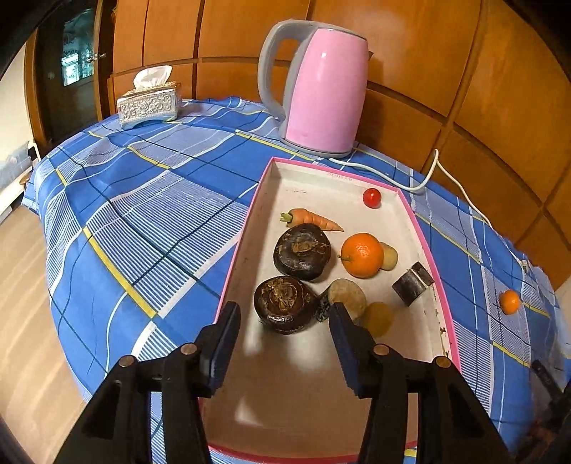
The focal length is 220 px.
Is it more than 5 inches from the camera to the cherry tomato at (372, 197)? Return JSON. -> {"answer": true}
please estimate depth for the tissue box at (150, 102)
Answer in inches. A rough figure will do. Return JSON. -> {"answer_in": 15}
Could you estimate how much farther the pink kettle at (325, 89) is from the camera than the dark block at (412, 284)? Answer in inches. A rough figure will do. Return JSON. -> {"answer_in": 4}
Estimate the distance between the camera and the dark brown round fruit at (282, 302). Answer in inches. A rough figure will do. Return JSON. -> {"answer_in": 6}
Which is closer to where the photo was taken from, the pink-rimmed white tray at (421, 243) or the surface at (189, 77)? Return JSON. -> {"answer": "pink-rimmed white tray at (421, 243)"}
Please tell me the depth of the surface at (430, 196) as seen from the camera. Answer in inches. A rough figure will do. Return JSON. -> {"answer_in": 14}
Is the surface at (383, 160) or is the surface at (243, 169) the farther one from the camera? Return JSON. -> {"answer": "surface at (383, 160)"}
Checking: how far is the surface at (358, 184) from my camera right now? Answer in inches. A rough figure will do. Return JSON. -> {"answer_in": 11}
